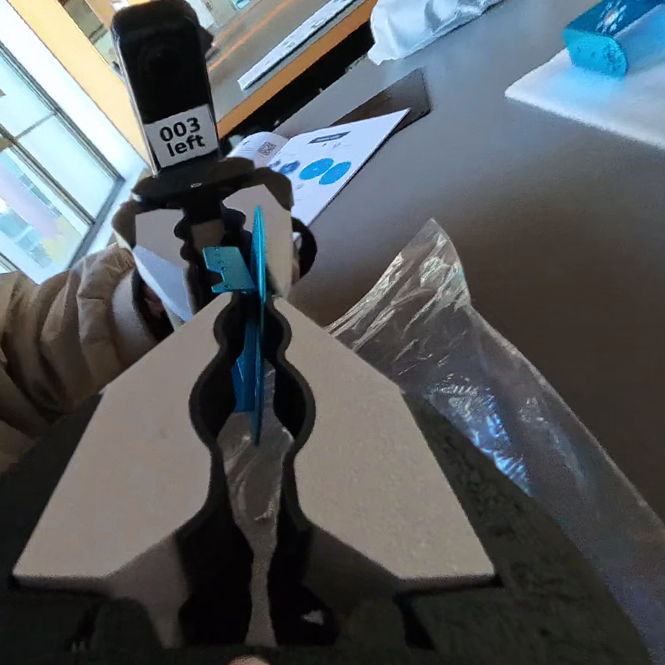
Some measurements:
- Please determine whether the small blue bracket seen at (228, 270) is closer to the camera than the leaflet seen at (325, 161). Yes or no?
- Yes.
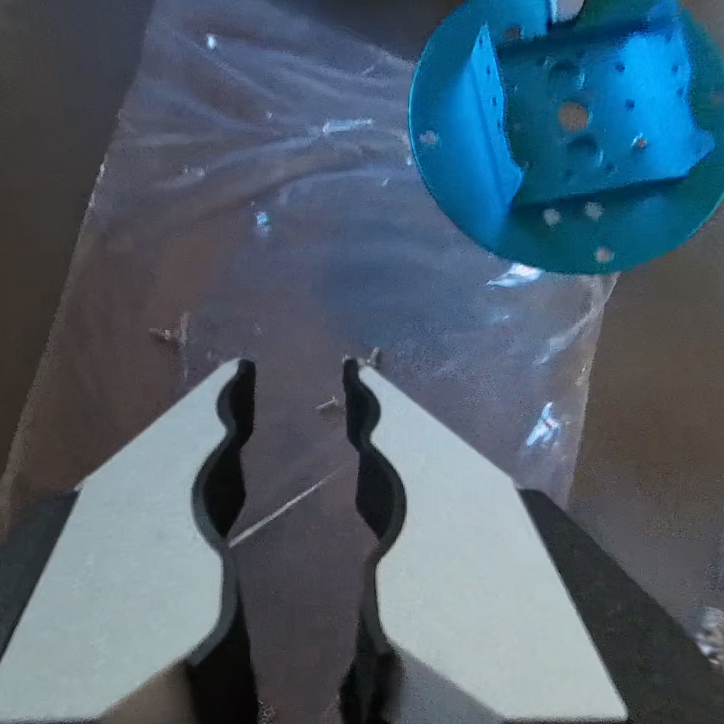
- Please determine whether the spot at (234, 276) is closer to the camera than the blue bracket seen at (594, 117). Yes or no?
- No.
